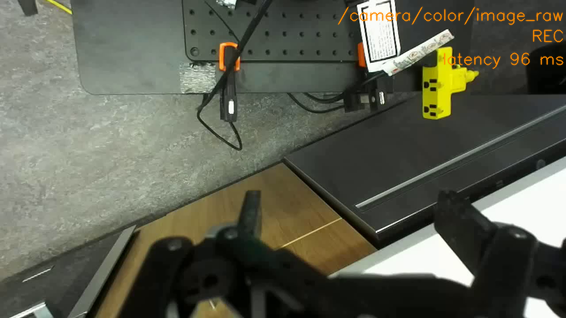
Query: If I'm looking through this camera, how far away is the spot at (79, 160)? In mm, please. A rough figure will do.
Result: 1169 millimetres
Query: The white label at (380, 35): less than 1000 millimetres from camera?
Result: yes
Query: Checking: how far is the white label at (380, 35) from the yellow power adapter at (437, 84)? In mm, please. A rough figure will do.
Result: 120 millimetres
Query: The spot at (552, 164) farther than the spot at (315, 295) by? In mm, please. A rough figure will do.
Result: 433 millimetres
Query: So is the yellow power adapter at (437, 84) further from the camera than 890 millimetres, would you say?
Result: no
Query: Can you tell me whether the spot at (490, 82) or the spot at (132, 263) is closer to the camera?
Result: the spot at (132, 263)
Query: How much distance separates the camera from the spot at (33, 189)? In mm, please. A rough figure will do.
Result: 1159 millimetres
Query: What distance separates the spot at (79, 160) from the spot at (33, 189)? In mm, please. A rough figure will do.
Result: 190 millimetres
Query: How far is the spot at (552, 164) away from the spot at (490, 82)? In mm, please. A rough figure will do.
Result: 1143 millimetres
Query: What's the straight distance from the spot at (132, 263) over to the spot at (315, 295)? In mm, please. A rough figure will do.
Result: 908 millimetres
